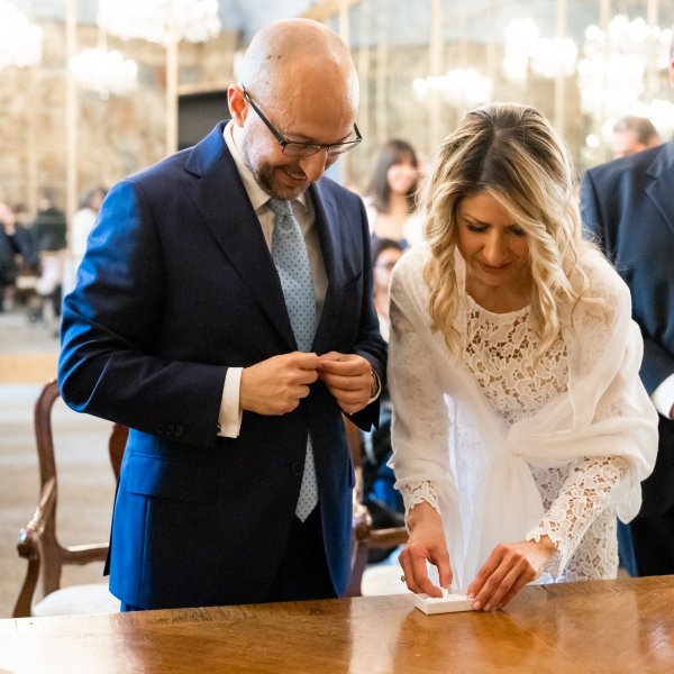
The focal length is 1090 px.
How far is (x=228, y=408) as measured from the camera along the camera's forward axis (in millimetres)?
1987

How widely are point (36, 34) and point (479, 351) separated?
10.7 meters

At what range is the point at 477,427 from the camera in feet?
7.48

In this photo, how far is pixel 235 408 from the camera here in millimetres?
1983

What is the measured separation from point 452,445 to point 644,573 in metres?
0.72

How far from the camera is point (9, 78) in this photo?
39.2ft

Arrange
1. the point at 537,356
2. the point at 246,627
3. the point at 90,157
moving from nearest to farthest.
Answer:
the point at 246,627 < the point at 537,356 < the point at 90,157

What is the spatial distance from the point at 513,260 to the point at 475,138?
247mm

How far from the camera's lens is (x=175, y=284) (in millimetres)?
2029

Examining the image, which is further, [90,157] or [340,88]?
[90,157]

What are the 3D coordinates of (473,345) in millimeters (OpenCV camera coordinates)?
(282, 17, 2250)

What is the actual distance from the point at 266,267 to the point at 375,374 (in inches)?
12.4

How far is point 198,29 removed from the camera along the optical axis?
481 inches

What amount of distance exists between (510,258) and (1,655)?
3.77 ft

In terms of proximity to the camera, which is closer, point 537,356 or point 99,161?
point 537,356

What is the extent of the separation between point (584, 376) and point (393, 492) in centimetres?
242

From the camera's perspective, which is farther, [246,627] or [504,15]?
[504,15]

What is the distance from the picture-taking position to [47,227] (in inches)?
473

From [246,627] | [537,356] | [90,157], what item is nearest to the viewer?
[246,627]

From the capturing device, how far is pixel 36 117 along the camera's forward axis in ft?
39.6

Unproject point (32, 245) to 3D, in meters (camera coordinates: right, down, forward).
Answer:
(-3.33, -1.00, 11.88)

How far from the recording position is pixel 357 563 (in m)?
3.25

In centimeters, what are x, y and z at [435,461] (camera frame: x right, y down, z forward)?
(20, 25, 222)
